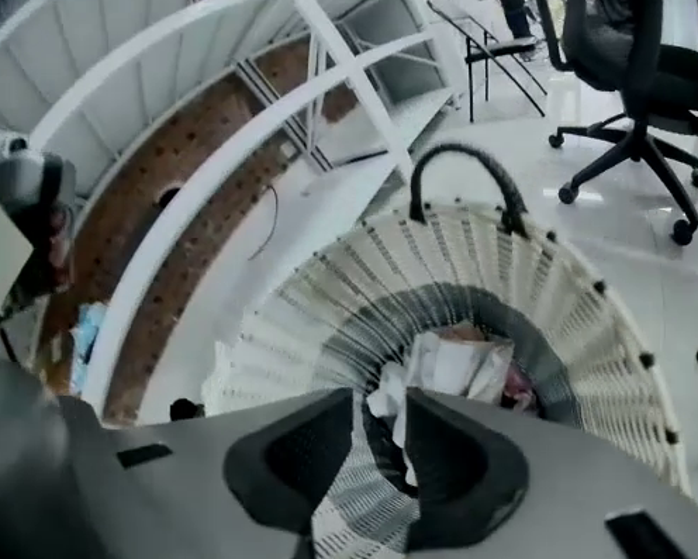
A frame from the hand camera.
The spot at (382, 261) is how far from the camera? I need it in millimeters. 281
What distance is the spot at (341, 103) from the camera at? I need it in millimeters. 1356
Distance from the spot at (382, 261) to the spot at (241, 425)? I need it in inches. 9.6
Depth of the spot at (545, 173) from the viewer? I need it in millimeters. 530
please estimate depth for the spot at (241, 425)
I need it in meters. 0.063
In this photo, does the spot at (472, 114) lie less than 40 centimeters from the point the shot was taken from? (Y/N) N
